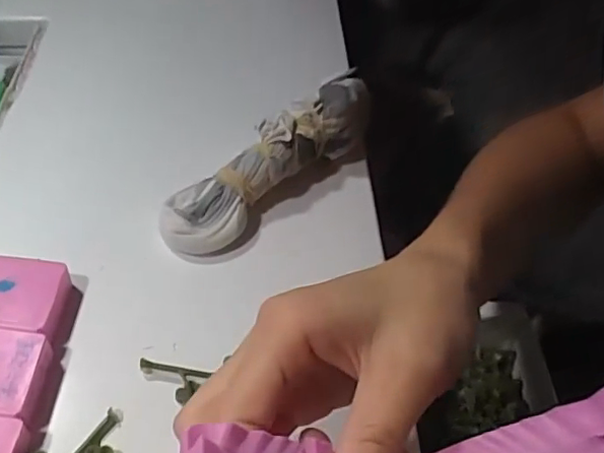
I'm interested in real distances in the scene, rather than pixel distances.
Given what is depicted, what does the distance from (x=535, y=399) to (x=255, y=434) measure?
25.6 centimetres

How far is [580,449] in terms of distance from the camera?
0.555ft

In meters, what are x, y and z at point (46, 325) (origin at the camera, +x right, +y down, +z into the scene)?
(-0.127, 0.049, 0.258)

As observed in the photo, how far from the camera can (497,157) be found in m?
0.326

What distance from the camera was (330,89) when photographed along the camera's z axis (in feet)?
1.178

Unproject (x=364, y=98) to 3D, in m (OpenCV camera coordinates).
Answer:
(0.033, -0.075, 0.361)

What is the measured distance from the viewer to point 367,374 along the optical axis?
0.183 metres

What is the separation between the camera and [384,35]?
98.6 cm

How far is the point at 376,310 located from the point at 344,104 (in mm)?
195

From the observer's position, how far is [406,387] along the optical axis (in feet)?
0.580

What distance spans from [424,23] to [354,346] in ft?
3.008

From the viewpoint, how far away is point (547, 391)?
36.6 centimetres

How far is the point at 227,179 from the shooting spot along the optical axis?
1.082 feet

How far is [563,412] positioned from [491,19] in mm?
978

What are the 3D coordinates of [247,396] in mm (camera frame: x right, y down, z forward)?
(-18, 54, 175)

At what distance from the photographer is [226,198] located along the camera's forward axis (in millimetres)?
325
